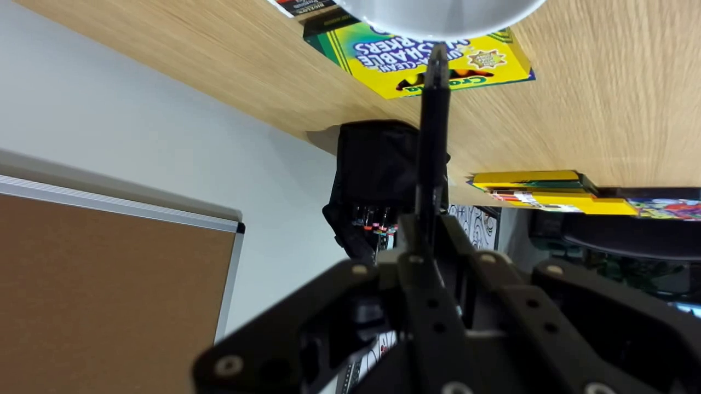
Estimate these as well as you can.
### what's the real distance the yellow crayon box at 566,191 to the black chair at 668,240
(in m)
0.634

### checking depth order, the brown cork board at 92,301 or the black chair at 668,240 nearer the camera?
brown cork board

